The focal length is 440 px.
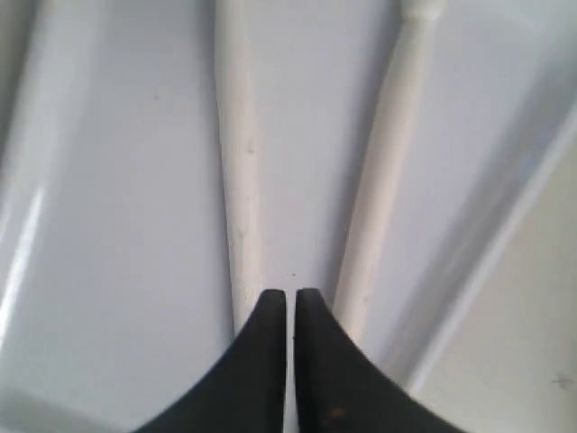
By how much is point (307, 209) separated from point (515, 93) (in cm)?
9.4

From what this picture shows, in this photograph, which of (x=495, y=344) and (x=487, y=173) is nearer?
(x=487, y=173)

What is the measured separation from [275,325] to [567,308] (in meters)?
0.17

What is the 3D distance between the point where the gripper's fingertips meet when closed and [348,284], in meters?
0.08

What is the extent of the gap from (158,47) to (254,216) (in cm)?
7.8

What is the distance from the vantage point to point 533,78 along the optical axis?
17.5cm

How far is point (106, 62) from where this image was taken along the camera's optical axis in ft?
0.57

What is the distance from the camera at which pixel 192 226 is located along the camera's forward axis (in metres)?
0.19

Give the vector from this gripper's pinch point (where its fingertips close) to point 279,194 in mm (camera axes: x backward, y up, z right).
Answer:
(-69, 35, -5)

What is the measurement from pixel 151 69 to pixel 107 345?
4.96 inches

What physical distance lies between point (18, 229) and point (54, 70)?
0.07 metres

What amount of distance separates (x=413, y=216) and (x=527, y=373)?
98 millimetres

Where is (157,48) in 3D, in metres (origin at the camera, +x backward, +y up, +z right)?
(-0.173, 0.058, -0.050)

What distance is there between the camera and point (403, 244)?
7.66 inches

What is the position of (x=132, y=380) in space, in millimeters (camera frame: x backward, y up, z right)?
(-211, -86, -73)

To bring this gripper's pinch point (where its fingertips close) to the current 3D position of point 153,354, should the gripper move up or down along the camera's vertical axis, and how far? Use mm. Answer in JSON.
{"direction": "down", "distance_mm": 39}

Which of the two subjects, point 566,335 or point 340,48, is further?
point 566,335

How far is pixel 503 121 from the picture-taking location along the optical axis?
180mm

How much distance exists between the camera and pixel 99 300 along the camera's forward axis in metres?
0.20

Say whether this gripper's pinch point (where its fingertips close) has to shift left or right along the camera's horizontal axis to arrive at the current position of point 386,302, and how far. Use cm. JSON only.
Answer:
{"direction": "right", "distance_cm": 4.3}

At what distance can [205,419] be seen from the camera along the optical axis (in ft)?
0.20

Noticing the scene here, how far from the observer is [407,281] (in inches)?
7.83

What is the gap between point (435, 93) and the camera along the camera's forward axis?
0.18 meters

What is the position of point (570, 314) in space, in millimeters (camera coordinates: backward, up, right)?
(-205, -53, 129)
